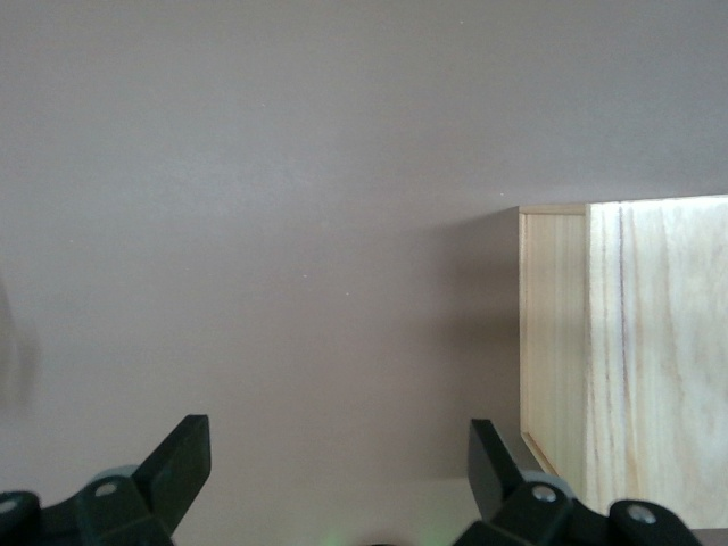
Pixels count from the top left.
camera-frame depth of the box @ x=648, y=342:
0.428m
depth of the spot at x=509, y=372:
0.653m
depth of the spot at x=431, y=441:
0.671m
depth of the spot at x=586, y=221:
0.420m
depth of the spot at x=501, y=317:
0.642m
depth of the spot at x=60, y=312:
0.652m
